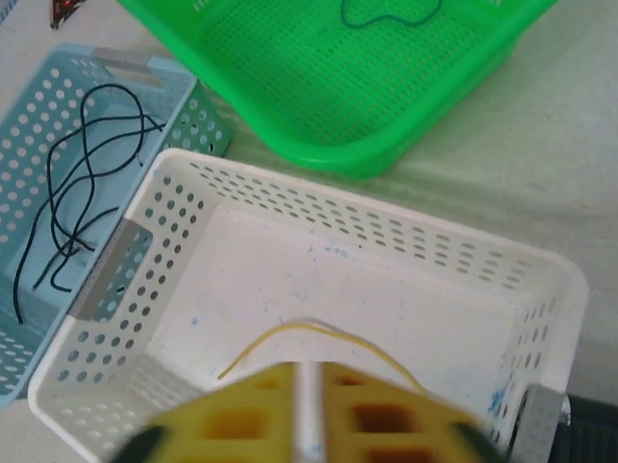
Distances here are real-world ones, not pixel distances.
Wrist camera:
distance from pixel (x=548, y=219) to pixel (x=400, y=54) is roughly 198 mm
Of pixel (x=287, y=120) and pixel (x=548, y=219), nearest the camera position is pixel (x=548, y=219).
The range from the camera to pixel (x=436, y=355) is 276 mm.
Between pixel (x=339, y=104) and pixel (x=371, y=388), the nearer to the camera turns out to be pixel (x=371, y=388).
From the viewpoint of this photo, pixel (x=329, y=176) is 350 mm away.
